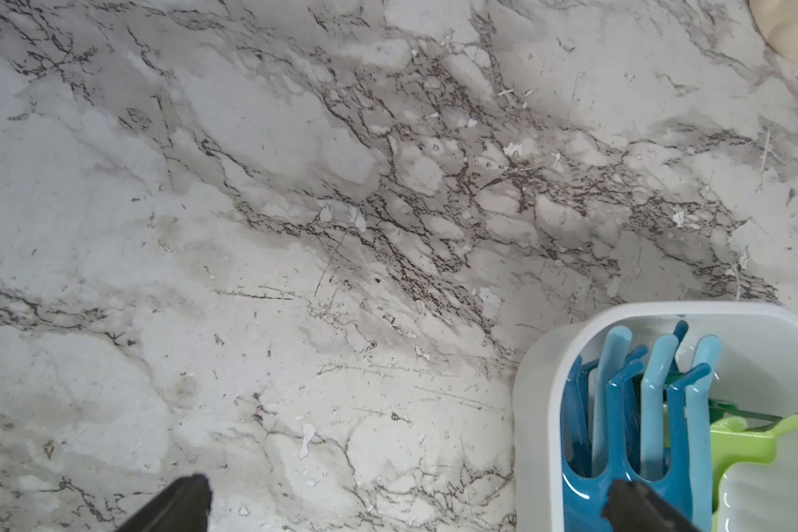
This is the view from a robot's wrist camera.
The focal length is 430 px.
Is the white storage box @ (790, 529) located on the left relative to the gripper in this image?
No.
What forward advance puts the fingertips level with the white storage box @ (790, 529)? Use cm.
8.1
